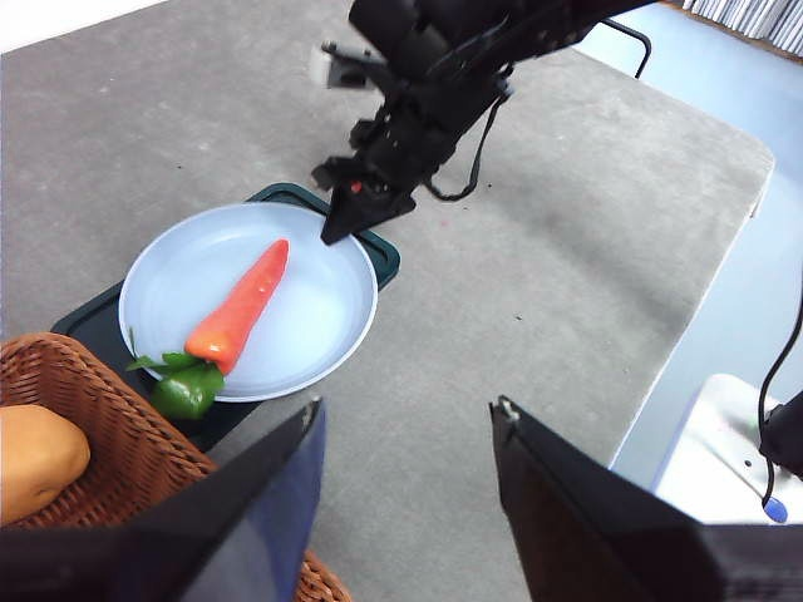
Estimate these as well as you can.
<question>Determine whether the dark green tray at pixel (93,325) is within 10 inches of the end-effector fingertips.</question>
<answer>nope</answer>
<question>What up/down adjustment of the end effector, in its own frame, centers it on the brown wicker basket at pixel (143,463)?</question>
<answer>It's 14.7 centimetres down in the gripper's frame.</answer>
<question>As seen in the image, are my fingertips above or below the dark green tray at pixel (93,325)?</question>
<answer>In the image, the fingertips are below the dark green tray at pixel (93,325).</answer>
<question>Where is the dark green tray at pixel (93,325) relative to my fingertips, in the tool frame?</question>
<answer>The TCP reaches the dark green tray at pixel (93,325) after a tool-frame translation of 25.1 centimetres to the left, 10.4 centimetres down and 30.3 centimetres forward.</answer>
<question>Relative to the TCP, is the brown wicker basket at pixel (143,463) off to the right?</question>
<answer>nope</answer>
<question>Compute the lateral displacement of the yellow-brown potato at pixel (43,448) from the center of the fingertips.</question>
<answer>It comes to 21.3 centimetres to the left.</answer>
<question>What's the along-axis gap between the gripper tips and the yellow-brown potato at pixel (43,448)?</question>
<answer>Roughly 16.6 centimetres ahead of the tips.</answer>
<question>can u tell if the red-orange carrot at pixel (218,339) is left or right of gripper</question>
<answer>I'm going with left.</answer>
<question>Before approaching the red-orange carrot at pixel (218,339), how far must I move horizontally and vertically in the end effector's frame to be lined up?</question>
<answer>Move the gripper 13.8 centimetres to the left and 9.7 centimetres down.</answer>
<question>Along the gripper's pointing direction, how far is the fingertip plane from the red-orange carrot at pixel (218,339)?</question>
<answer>About 26.0 centimetres along the axis.</answer>
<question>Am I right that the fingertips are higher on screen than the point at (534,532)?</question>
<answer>Yep.</answer>
